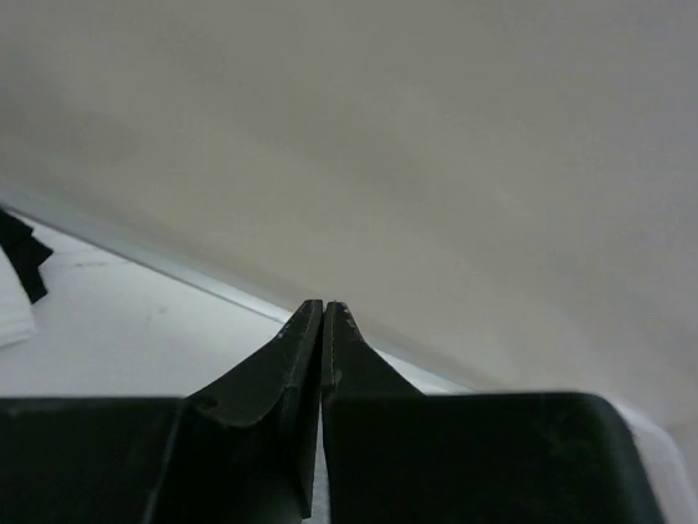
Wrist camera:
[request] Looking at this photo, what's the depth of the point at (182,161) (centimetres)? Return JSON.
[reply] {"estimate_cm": 48.8}
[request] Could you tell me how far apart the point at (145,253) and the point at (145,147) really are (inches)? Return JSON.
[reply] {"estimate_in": 5.9}
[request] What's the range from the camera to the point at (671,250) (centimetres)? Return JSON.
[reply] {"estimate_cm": 51.5}
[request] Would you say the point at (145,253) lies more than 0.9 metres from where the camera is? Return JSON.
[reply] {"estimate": false}
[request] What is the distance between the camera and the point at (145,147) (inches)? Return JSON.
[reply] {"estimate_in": 18.9}
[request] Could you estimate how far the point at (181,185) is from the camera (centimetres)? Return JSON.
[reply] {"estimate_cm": 51.3}
